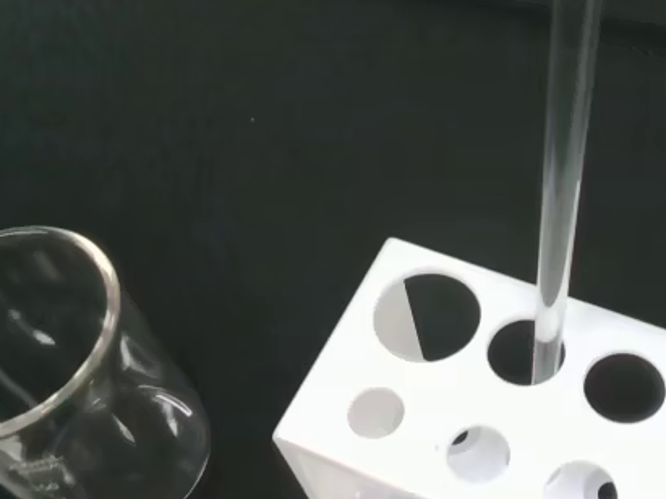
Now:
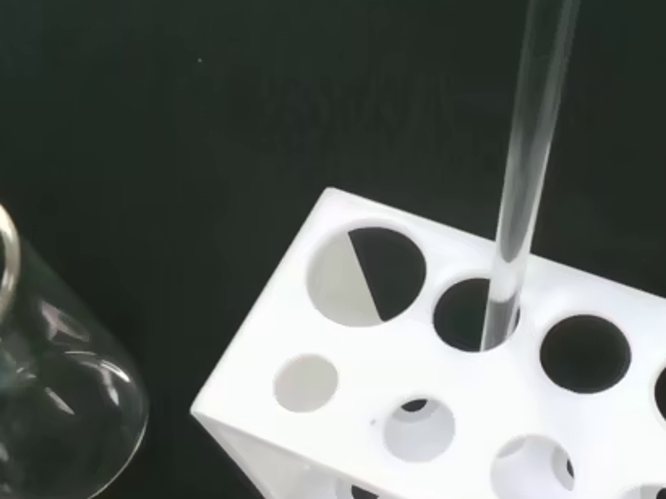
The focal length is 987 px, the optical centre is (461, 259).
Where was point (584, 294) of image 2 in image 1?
[621, 334]
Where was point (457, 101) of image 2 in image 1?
[491, 161]
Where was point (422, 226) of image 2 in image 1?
[475, 272]
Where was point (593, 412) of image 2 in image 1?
[634, 438]
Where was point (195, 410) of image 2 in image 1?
[276, 436]
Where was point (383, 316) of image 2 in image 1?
[429, 357]
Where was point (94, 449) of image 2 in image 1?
[165, 477]
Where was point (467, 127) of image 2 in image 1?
[500, 184]
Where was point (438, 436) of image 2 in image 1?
[492, 461]
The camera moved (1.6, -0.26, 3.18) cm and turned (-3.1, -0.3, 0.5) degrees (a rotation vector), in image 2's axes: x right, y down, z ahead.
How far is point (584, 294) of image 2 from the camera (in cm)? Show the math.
Same point in image 1: (621, 334)
Lens distortion: small
Without the rotation = (621, 334) rotated by (3.1, 0.3, -0.5) degrees = (626, 279)
Shift in x = 626 - 584 = 42 px
Pixels from centre = 626 - 461 = 165 px
Depth = (focal length · move right - pixels from centre · move ahead) / shift = (987 · 1.6 - 165 · 3.18) / 42 = (1579.2 - 524.7) / 42 = 1054.5 / 42 = 25.1 cm
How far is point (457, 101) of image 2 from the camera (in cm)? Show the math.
Same point in image 1: (491, 161)
Lens distortion: small
Without the rotation = (491, 161) rotated by (3.1, 0.3, -0.5) degrees = (495, 106)
Shift in x = 495 - 457 = 38 px
Pixels from centre = 495 - 461 = 34 px
Depth = (focal length · move right - pixels from centre · move ahead) / shift = (987 · 1.6 - 34 · 3.18) / 38 = (1579.2 - 108.12) / 38 = 1471.08 / 38 = 38.7 cm
